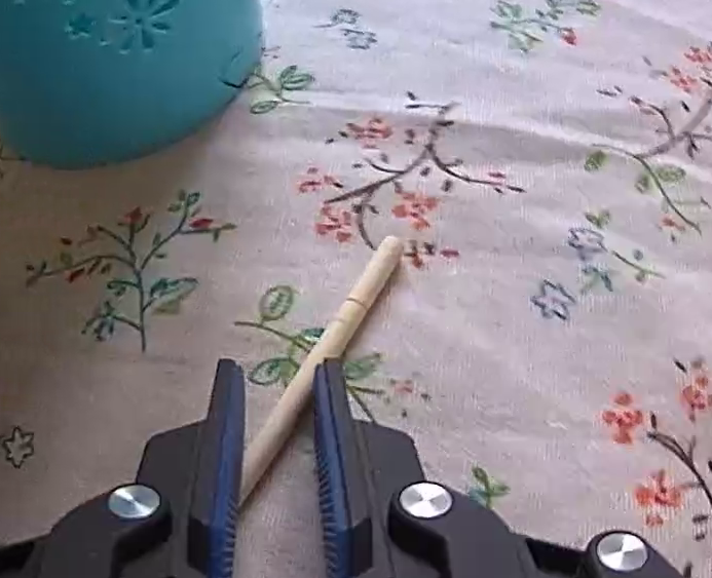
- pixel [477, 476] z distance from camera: 12 cm
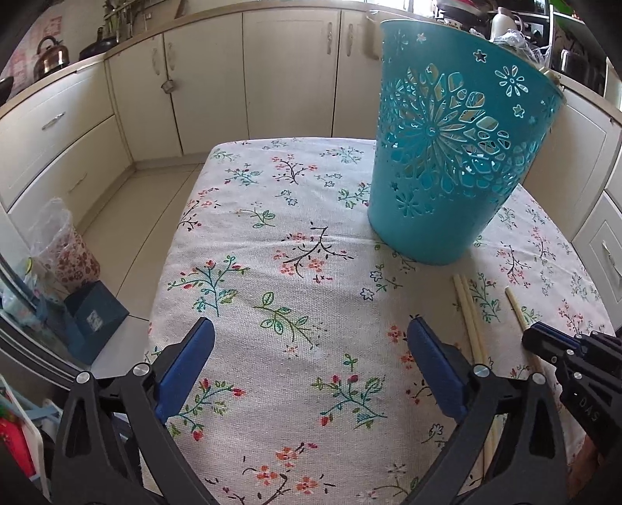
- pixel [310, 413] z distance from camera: 10 cm
